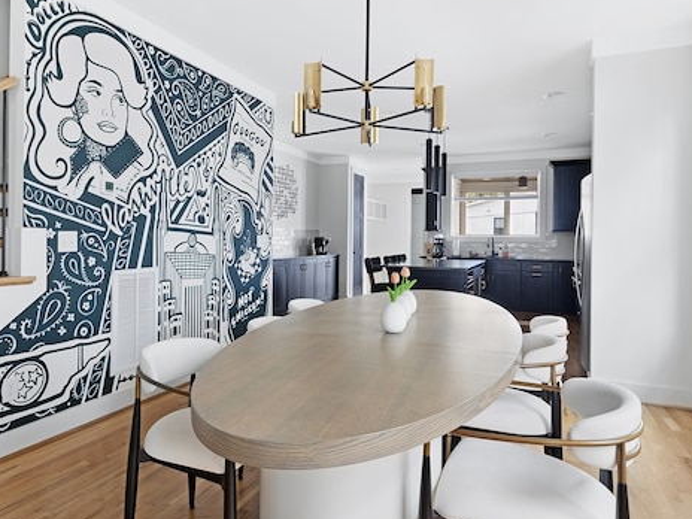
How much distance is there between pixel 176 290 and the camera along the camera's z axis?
12.4ft

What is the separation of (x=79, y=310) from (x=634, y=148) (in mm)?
4006

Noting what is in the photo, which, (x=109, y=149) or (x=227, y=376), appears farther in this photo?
(x=109, y=149)

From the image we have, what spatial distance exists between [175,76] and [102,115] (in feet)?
2.77

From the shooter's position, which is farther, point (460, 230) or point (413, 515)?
point (460, 230)

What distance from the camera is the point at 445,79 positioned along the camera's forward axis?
4.80 meters

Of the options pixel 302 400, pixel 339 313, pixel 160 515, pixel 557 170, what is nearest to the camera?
pixel 302 400

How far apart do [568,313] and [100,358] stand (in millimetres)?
6949

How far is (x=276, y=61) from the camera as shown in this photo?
14.0 feet

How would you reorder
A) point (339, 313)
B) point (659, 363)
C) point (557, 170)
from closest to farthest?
point (339, 313), point (659, 363), point (557, 170)

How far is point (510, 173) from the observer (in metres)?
8.62

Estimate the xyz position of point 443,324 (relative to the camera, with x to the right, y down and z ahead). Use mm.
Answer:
(422, 282, 2258)

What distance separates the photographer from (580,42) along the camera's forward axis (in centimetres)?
395

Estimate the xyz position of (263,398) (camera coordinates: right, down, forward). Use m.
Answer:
(-0.20, 0.32, 1.17)

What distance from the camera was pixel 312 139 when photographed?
767cm

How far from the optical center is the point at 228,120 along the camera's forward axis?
4.38m

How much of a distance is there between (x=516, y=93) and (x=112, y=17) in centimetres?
393

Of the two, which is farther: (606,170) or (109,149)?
(606,170)

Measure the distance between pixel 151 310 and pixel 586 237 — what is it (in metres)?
3.53

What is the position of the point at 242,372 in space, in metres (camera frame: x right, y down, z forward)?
(-0.29, 0.31, 1.39)

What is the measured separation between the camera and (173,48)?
144 inches

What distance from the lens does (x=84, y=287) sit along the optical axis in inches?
117

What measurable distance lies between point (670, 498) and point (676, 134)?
2.53 metres
